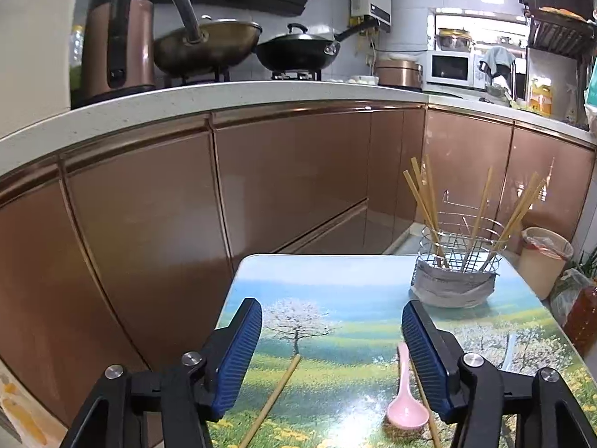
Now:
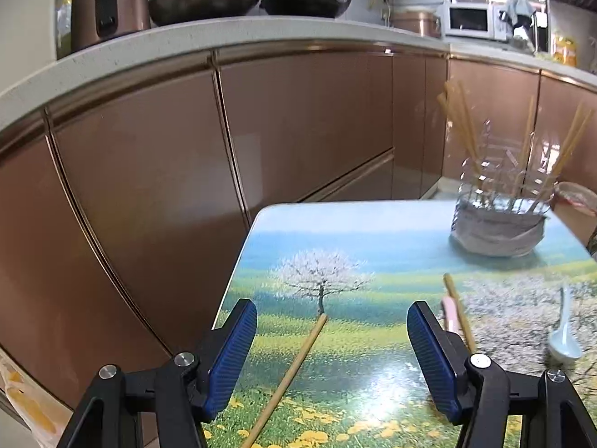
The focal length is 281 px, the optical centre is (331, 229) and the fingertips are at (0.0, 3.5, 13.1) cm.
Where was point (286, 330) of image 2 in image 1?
[267, 366]
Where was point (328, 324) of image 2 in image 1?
[302, 362]
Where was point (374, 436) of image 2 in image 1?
out of view
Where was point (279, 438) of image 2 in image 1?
out of view
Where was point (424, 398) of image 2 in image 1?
[379, 423]
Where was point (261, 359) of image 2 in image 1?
[246, 389]
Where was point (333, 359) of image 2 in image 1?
[306, 391]
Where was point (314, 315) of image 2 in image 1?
[290, 355]
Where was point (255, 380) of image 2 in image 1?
[242, 405]
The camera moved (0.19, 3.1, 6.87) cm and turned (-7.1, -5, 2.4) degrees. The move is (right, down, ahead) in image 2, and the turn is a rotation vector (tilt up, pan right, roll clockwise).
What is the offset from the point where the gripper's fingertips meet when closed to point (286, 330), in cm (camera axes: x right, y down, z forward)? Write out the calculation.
Same point in image 1: (267, 366)
Lens distortion: too large to triangulate
Depth by eye: about 29.8 cm
Right of the camera: about -5.0 cm
Down from the camera: about 11.3 cm
From the fingertips = (right, down, depth) - fingertips = (-5.0, 11.3, 29.8) - (0.0, 3.5, 13.1) = (-5.0, 7.8, 16.7) cm
Between the fingers? no
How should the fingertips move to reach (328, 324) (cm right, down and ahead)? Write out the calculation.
Same point in image 1: (302, 362)
Lens distortion: small
Corrected for the turn = (302, 362) rotated by (7.1, 5, -2.4) degrees = (332, 322)
Disparity in x = 332 - 328 = 4 px, too small to triangulate
Depth by eye: about 30.2 cm
Right of the camera: about -0.3 cm
Down from the camera: about 10.6 cm
From the fingertips = (right, down, depth) - fingertips = (-0.3, 10.6, 30.2) - (0.0, 3.5, 13.1) = (-0.3, 7.1, 17.1) cm
Between the fingers? no
